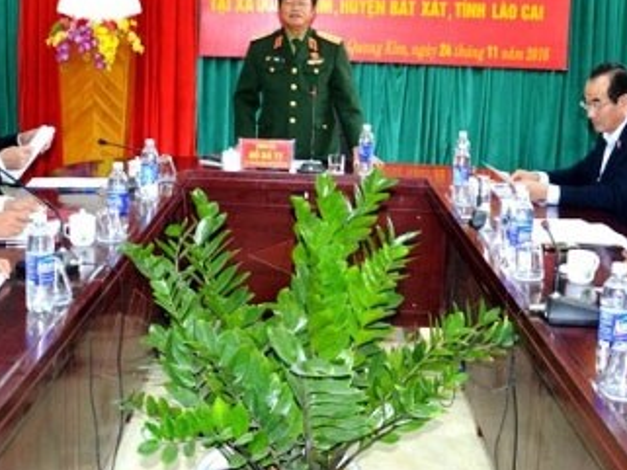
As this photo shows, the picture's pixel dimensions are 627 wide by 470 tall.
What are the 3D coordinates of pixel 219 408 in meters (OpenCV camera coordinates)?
(-0.11, 0.20, 1.25)

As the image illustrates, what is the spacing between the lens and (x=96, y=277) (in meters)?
2.48

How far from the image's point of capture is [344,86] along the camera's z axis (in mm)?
4591

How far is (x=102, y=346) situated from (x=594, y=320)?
45.5 inches

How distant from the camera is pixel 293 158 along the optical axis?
4.51m

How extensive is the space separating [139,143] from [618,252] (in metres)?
4.06

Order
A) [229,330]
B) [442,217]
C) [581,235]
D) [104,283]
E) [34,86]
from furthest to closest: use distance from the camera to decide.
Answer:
[34,86] > [442,217] > [581,235] > [104,283] > [229,330]

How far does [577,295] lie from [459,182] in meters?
1.55

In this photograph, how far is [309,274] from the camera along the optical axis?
57.9 inches

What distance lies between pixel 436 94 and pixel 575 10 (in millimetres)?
934

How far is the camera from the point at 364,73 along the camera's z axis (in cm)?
649

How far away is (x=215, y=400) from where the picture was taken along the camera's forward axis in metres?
1.29

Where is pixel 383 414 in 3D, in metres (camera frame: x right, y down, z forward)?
(0.09, 0.23, 1.43)

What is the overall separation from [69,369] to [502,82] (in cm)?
470

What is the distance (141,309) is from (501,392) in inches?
41.7

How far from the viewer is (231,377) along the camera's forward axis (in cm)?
132

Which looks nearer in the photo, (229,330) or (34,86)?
(229,330)

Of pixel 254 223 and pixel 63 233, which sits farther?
pixel 254 223

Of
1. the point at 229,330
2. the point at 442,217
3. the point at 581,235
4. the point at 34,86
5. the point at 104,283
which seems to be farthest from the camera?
the point at 34,86

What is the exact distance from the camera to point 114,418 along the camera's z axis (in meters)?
2.97

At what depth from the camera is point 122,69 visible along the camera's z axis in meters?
6.01

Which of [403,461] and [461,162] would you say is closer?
[403,461]

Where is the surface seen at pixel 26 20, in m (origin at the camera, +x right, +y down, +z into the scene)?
(-1.67, -1.25, 6.41)
